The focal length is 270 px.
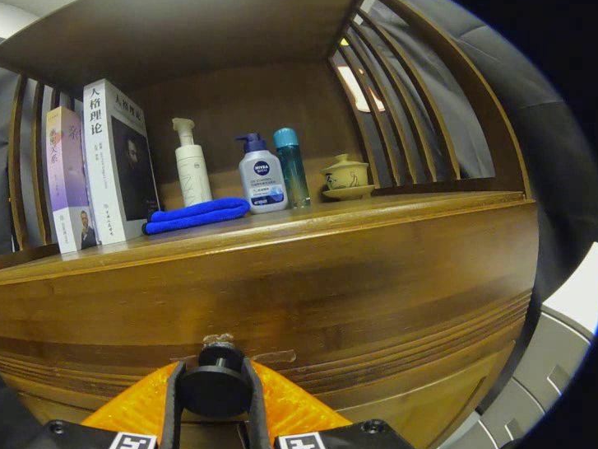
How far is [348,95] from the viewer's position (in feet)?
1.576

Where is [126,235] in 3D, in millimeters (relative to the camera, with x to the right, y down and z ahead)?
(-195, 9, 262)

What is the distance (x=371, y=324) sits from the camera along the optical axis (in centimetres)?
14.4

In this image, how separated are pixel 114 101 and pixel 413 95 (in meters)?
0.406

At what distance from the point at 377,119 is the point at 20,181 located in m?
0.538

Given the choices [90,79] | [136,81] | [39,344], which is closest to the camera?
[39,344]

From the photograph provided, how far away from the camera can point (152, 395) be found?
0.080 metres

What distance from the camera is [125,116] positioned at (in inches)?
12.25

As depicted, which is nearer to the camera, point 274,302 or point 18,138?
point 274,302

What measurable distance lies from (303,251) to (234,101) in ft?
1.497

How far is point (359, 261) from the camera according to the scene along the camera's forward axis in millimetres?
140

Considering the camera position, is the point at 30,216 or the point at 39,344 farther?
the point at 30,216

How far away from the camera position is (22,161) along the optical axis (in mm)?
212

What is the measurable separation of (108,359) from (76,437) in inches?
4.36

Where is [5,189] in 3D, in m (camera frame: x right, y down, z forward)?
(-0.844, -0.174, 0.437)

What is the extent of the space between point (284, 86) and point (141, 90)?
294 millimetres

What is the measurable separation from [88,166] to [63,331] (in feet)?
0.768

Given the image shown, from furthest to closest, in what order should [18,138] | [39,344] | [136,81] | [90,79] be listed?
[136,81] > [90,79] > [18,138] > [39,344]

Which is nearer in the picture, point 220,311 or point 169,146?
point 220,311

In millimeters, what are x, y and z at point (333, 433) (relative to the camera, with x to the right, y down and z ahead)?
(18, 75, 62)

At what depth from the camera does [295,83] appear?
488 mm

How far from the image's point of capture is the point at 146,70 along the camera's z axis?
0.377 metres

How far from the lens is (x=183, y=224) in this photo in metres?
0.300
